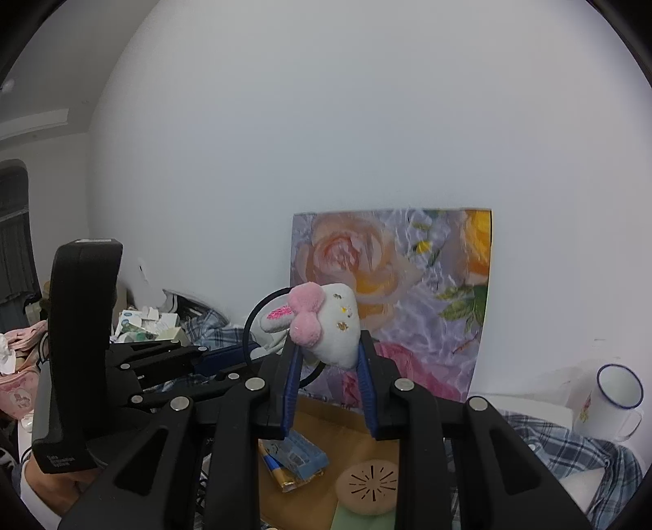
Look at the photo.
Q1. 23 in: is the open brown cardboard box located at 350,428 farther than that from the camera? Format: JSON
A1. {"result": false}

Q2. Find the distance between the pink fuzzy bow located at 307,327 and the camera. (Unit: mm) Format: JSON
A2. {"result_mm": 102}

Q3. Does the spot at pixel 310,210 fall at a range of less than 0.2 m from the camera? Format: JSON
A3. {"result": false}

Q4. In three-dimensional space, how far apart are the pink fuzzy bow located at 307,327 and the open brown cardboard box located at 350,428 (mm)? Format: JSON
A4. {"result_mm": 279}

